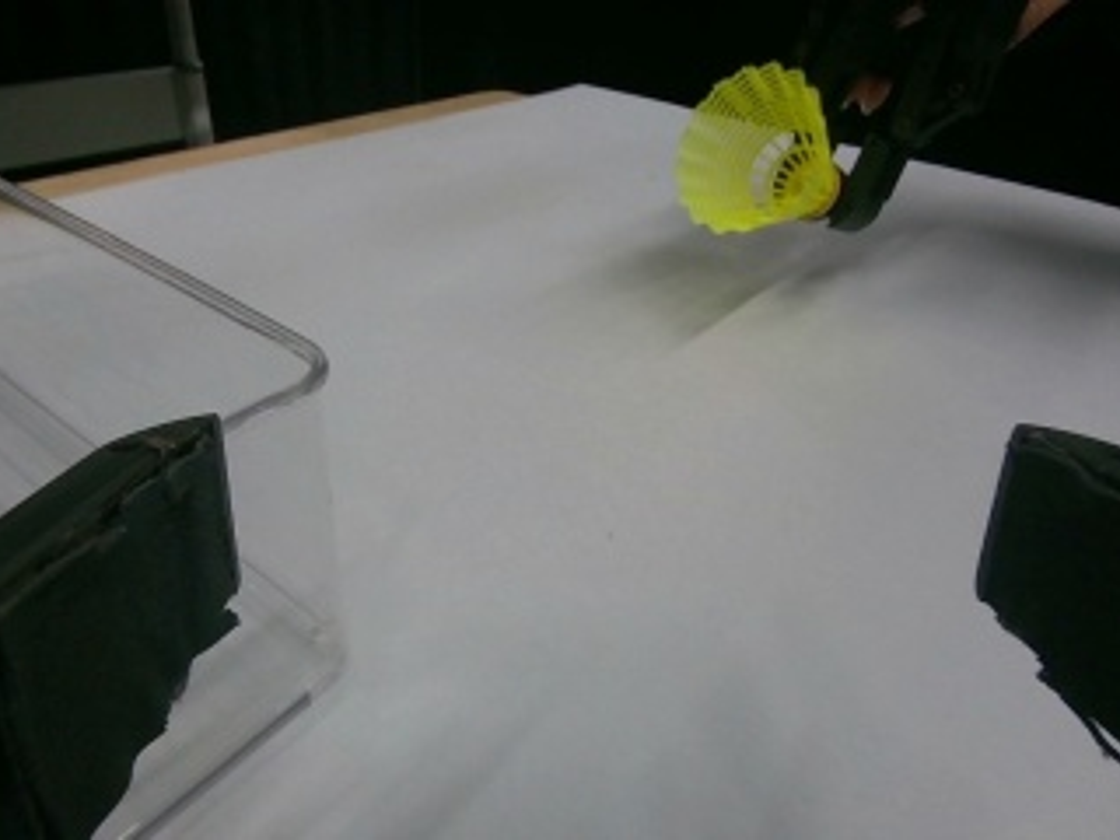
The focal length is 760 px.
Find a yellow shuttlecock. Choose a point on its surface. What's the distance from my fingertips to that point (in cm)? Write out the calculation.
Where the fingertips would meet: pixel (600, 470), depth ≈ 11.4 cm
Yellow shuttlecock: pixel (754, 162), depth ≈ 30.6 cm
Ahead = object depth - fingertip depth = 30.6 - 11.4 = 19.2 cm
Right of the fingertips ≈ 7.9 cm
Down from the fingertips ≈ -11.2 cm
Total distance = √(ahead² + right² + down²) = √(19.2² + 7.9² + (-11.2)²) = 23.6 cm
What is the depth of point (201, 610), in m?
0.082
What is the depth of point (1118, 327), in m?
0.354
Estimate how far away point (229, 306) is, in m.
0.141
